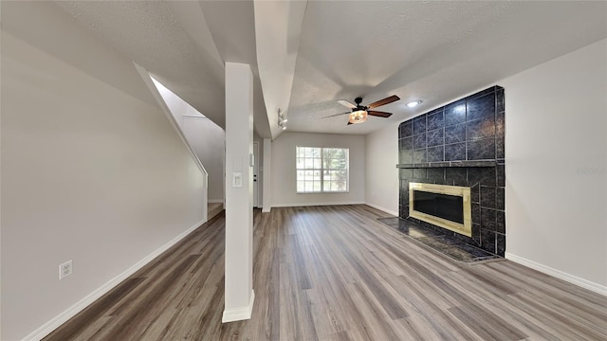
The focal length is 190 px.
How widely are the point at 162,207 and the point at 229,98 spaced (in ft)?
6.75

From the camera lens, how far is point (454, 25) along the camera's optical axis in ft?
4.95

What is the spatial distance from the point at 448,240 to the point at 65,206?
15.0ft

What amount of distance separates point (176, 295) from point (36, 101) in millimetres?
1788

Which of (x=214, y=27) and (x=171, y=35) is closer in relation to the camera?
(x=214, y=27)

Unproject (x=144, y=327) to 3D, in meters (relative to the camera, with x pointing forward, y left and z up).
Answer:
(1.37, 1.17, -1.16)

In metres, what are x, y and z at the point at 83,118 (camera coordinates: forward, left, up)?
(1.54, 1.81, 0.43)

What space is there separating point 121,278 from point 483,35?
13.6 ft

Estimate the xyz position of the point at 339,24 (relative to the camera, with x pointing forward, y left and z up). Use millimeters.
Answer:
(1474, -281, 1160)

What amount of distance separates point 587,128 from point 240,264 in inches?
137

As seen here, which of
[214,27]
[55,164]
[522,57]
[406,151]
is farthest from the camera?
[406,151]

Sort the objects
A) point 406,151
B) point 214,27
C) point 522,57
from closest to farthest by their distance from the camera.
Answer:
point 214,27 → point 522,57 → point 406,151

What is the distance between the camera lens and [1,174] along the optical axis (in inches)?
42.5

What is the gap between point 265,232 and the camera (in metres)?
3.43

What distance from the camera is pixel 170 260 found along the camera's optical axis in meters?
2.34

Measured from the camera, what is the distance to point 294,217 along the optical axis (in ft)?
14.8

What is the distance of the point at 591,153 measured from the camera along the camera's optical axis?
1.79 meters

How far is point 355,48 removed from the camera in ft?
5.83

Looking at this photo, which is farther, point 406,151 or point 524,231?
point 406,151

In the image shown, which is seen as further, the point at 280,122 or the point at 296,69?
the point at 280,122

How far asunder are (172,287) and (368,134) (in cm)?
572

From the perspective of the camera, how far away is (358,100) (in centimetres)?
297

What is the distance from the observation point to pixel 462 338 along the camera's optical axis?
1.29 meters
